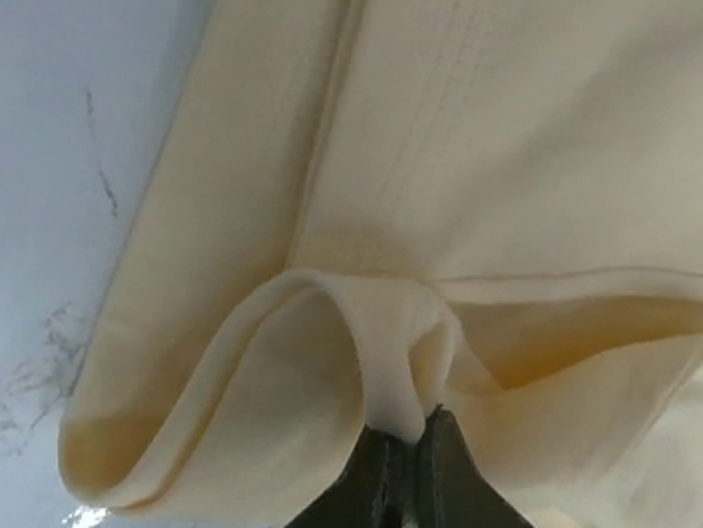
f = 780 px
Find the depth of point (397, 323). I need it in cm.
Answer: around 13.2 centimetres
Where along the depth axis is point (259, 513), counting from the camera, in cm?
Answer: around 15.5 centimetres
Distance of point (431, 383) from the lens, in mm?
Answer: around 139 millimetres
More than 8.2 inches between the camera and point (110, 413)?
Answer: no
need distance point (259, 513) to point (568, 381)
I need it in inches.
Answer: around 2.8 inches
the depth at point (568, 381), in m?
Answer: around 0.170 metres
